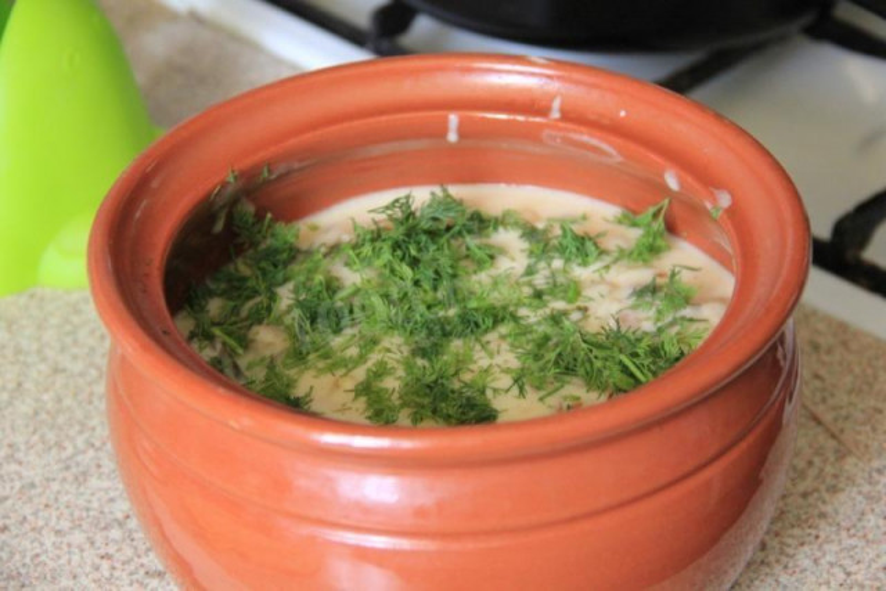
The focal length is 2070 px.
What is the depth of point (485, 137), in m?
0.721
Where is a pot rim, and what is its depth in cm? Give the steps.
Position in the image: (449, 436)
Edges: (94, 298), (803, 281)
Apparent size = √((803 − 94)² + (298 − 281)²) = 709 px
Actual size ≈ 20.0 cm
Depth = focal length × actual size / apparent size = 2070 × 20.0 / 709 = 58.4 cm
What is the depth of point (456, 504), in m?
0.579
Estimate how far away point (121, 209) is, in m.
0.649
